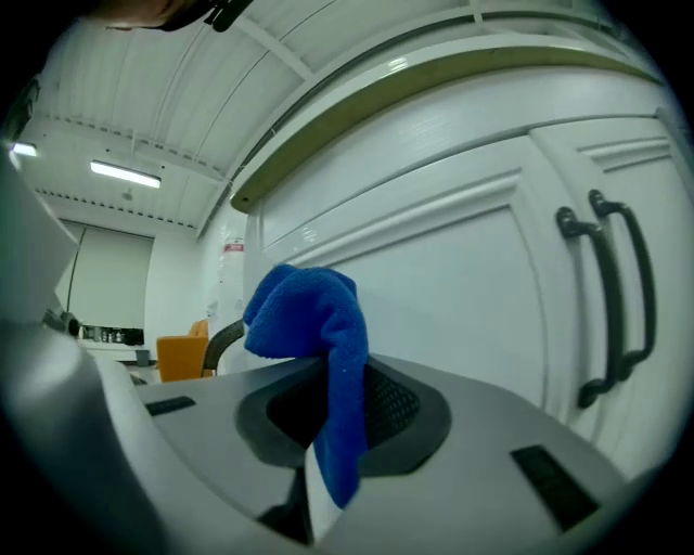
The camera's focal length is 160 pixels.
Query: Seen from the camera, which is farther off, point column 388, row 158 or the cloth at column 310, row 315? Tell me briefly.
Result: Probably point column 388, row 158.
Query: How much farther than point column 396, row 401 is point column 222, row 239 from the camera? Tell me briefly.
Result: Looks like 37.1 in.
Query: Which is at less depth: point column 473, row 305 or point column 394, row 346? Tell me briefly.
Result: The closer one is point column 473, row 305.
